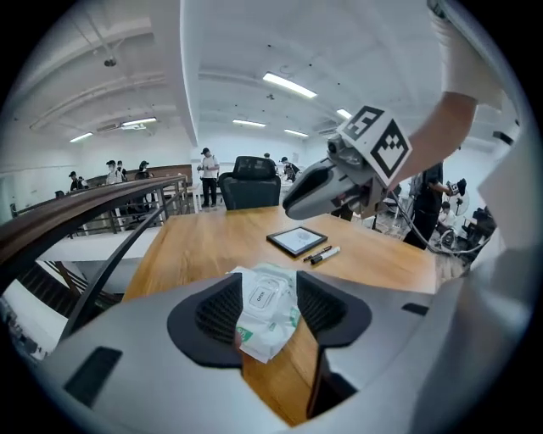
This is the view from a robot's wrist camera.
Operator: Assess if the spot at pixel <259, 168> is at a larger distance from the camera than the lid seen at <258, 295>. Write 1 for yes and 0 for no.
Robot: 1
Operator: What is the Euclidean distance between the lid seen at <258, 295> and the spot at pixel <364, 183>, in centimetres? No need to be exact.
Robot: 24 centimetres
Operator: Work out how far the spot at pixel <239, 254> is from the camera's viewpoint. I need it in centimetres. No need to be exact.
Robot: 38 centimetres
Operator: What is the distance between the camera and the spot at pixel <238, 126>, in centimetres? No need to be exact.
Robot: 507 centimetres
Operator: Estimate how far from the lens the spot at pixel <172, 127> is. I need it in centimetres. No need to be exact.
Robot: 397 centimetres
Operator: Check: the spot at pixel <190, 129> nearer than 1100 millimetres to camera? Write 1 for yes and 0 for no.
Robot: 0
